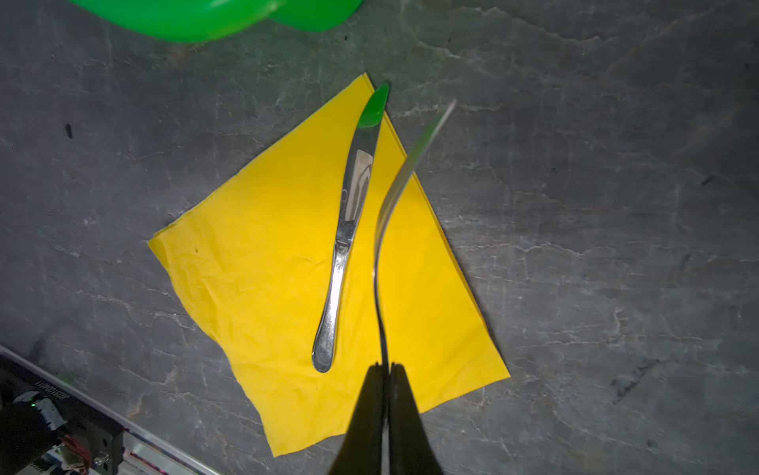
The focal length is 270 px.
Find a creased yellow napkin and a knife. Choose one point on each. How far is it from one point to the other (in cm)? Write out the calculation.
Creased yellow napkin: at (243, 254), depth ≈ 19.9 cm
Knife: at (359, 164), depth ≈ 16.3 cm
Gap across the image ≈ 10.6 cm
Depth gap = 19.9 − 16.3 = 3.6 cm
Total distance = √(gap across the image² + depth gap²) = √(10.6² + 3.6²) = 11.2 cm
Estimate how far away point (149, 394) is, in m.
0.265
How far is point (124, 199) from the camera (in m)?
0.220
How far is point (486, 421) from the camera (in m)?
0.182
